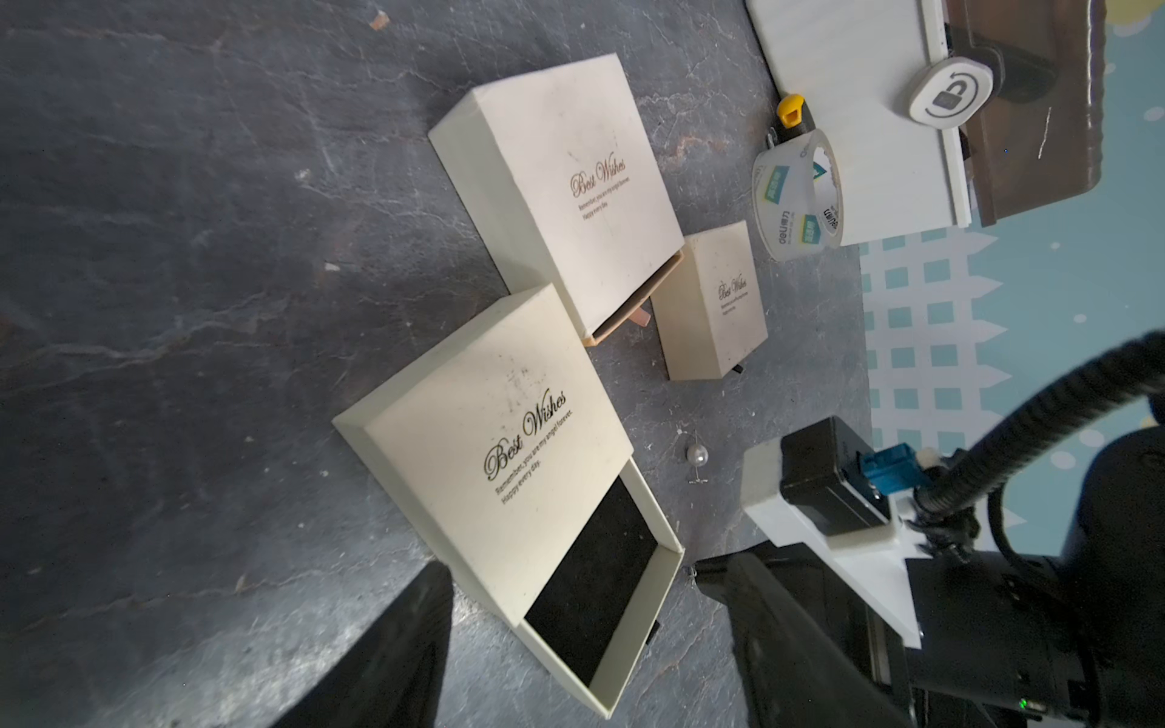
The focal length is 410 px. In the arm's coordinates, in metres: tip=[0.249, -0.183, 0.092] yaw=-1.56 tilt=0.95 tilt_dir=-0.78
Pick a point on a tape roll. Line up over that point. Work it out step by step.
Tape roll: pixel (798, 208)
Going straight down, the gripper lands at: (487, 543)
Gap right in the picture ≈ 0.295 m
Gap up in the picture ≈ 0.203 m
Picture right, in the arm's axes = (cos(yaw), sin(yaw)) = (cos(-1.56), sin(-1.56)) = (0.011, -1.000)
Picture up, in the arm's axes = (-sin(yaw), cos(yaw)) = (1.000, 0.011)
Move = gap right × picture right + gap up × picture up = 0.295 × (0.011, -1.000) + 0.203 × (1.000, 0.011) = (0.206, -0.293) m
Target = tip + move = (0.249, -0.183) + (0.206, -0.293) = (0.455, -0.476) m
Distance to move = √(0.206² + (-0.293)²) = 0.358 m
Lined up before the move (within 0.02 m)? 0.358 ≥ 0.02, so no
